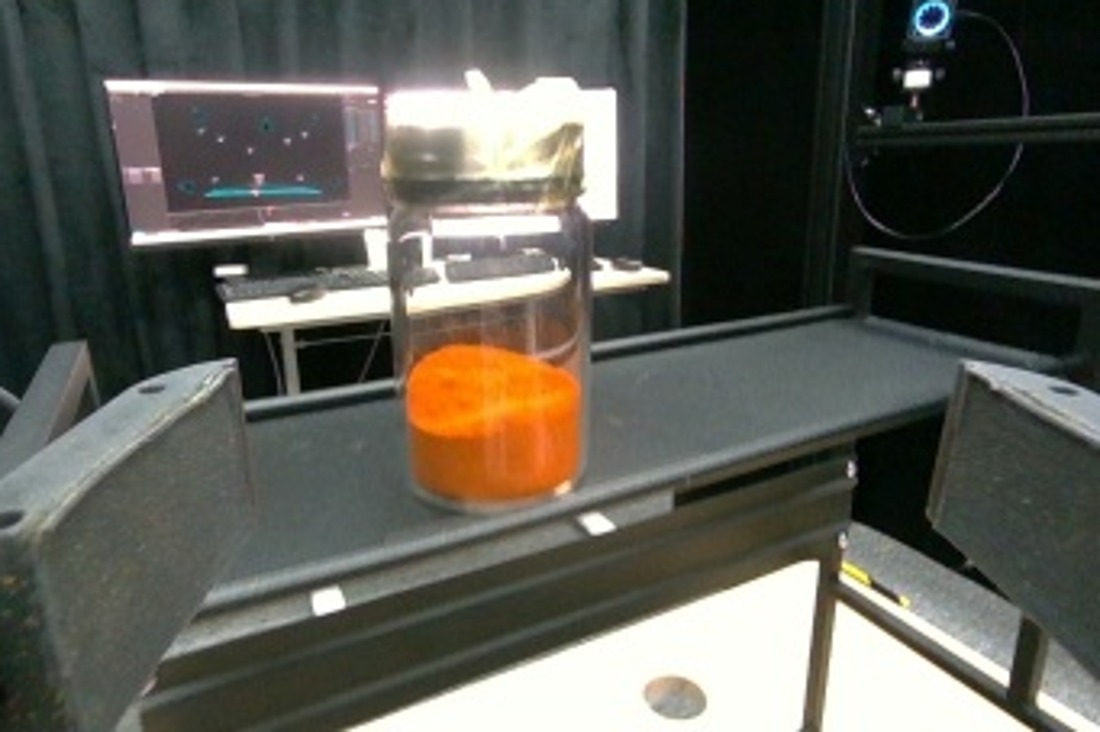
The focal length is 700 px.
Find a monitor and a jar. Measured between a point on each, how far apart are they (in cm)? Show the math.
Monitor: pixel (246, 159), depth ≈ 175.9 cm
Jar: pixel (488, 233), depth ≈ 17.4 cm
Difference in the image plane ≈ 80.7 cm
Depth difference = 175.9 - 17.4 = 158.5 cm
Total distance = sqrt(difference in the image plane^2 + depth difference^2) = sqrt(80.7^2 + 158.5^2) = 177.9 cm
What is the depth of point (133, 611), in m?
0.07
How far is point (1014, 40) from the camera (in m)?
1.15
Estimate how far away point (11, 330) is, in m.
1.75
